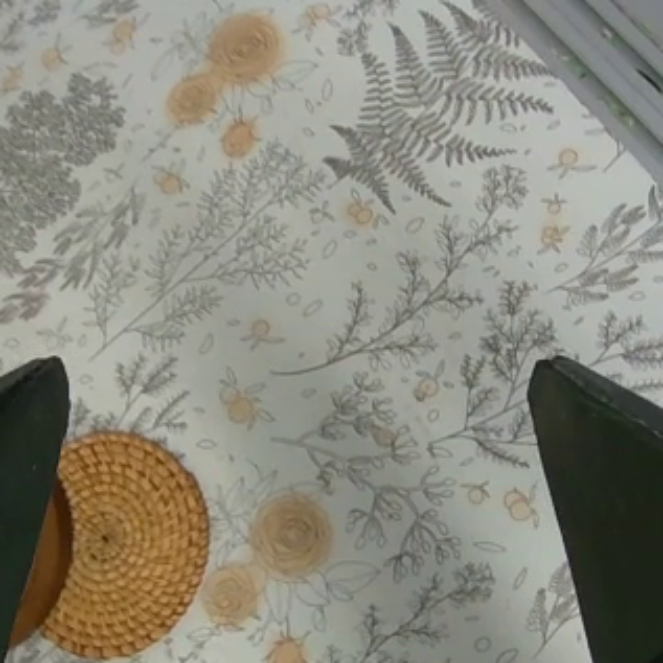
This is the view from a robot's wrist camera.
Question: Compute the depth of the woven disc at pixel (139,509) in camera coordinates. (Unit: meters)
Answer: 0.40 m

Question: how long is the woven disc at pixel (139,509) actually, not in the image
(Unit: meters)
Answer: 0.10 m

